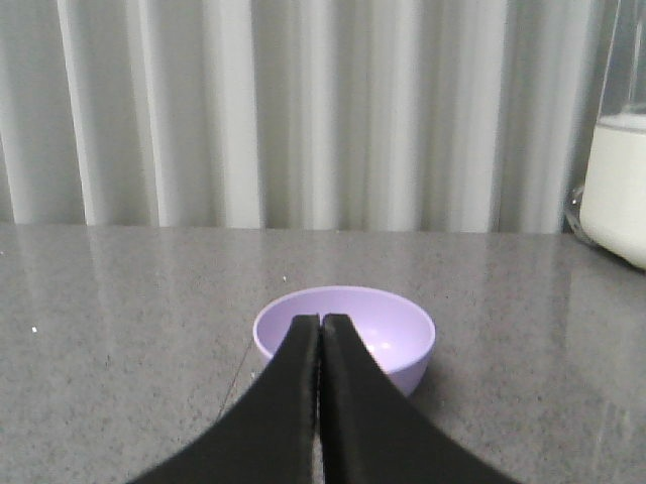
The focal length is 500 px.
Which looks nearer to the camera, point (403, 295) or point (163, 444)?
point (163, 444)

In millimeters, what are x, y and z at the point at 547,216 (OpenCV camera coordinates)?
(344, -15, 776)

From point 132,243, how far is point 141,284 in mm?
166

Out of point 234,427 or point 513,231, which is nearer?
point 234,427

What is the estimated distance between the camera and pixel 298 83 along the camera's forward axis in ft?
2.473

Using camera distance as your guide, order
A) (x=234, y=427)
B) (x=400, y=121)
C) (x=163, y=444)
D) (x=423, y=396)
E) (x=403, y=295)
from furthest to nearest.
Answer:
(x=400, y=121) → (x=403, y=295) → (x=423, y=396) → (x=163, y=444) → (x=234, y=427)

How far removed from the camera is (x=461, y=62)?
0.726 metres

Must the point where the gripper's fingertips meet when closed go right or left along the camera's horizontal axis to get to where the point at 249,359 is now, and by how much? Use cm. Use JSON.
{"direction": "left", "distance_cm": 6.3}

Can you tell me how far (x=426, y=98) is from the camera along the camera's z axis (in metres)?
0.740

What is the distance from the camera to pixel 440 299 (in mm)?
538

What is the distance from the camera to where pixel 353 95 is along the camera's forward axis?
2.479 feet

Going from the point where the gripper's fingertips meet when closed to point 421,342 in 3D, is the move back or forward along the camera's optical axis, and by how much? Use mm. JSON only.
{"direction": "forward", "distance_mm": 252}

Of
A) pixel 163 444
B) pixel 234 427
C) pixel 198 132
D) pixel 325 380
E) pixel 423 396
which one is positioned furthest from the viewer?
pixel 198 132

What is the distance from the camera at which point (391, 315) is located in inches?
16.12

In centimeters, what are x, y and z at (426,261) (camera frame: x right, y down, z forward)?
(13.4, 4.6, 65.1)

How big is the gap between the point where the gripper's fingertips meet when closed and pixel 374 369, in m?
0.031

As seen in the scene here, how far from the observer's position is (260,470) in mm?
60

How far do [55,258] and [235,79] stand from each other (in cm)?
35.5

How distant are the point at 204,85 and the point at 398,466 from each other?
2.574 ft

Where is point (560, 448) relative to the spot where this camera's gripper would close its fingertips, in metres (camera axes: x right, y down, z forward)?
(0.152, 0.113, 0.206)

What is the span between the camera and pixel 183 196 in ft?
2.680

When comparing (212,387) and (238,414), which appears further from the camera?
(212,387)

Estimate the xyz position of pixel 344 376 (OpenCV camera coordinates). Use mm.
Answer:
(4, 26, 88)

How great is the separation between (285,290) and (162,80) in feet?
1.316

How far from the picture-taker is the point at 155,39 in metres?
0.737

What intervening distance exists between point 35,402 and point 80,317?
0.144m

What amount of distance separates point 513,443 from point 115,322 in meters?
0.372
